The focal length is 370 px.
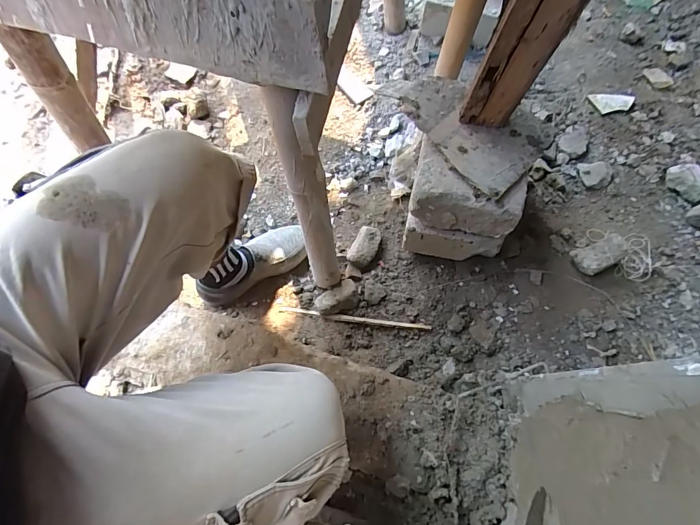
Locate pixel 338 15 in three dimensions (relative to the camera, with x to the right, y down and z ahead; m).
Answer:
(-0.015, -0.322, 0.487)

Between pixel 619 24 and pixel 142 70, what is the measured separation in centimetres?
137.9

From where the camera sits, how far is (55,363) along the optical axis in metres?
0.38

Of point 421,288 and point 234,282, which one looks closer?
point 234,282

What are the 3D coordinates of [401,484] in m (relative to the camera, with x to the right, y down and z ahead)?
(0.081, 0.347, 0.584)

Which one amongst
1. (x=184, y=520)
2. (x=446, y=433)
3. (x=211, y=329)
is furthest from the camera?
(x=211, y=329)

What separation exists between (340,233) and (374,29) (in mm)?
660

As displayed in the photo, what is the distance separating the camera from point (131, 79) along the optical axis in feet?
3.44

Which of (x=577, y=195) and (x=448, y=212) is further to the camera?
(x=577, y=195)

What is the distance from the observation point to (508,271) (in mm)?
819

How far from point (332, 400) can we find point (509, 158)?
529 mm

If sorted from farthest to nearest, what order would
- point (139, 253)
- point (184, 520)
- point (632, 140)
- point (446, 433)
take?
point (632, 140), point (446, 433), point (139, 253), point (184, 520)

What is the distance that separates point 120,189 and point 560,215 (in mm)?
880

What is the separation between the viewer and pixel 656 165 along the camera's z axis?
917 mm

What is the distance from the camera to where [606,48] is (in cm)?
105.1

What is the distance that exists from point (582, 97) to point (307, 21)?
958 mm

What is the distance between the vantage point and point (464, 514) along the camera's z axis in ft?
1.88

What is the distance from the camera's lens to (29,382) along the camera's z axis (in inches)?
13.83

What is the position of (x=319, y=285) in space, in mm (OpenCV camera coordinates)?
(-67, 51, 827)

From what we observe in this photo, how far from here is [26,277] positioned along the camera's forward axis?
35.2 centimetres

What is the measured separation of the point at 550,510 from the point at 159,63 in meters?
1.29

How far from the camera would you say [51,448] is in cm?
33.5

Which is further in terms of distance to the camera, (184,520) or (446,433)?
(446,433)
